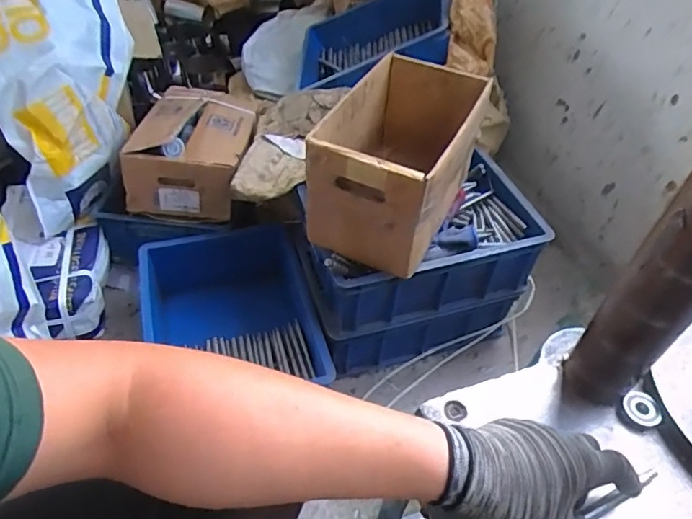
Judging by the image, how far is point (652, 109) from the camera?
1051 mm

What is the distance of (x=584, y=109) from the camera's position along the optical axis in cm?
120.7

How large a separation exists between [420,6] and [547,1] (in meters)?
0.298

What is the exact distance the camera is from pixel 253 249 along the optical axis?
106.8 centimetres

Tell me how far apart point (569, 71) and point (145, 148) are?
95.6 centimetres

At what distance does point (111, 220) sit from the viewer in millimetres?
1100

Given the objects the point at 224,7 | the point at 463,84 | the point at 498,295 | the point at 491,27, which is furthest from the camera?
the point at 224,7

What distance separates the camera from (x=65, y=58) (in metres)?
0.970

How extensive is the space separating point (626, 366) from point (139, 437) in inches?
16.27

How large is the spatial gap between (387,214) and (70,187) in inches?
26.64

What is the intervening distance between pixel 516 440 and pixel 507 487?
0.041m

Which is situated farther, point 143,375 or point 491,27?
point 491,27

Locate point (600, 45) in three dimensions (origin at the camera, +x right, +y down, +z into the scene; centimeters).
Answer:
(54.5, -45.8, 112.3)

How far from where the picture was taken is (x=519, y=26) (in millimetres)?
1318

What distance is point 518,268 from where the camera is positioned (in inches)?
37.12

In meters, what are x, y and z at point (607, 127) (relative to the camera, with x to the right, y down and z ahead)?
(0.582, -0.295, 1.170)

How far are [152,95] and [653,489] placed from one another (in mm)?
1480

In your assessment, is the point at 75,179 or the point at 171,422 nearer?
the point at 171,422

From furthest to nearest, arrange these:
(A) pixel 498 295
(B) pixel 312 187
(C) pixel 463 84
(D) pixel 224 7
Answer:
(D) pixel 224 7, (A) pixel 498 295, (C) pixel 463 84, (B) pixel 312 187

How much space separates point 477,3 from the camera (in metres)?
1.149

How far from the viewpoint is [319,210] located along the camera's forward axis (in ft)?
2.671

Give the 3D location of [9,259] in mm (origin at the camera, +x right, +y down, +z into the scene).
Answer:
(-557, -1, 869)

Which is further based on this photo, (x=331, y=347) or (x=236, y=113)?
(x=236, y=113)
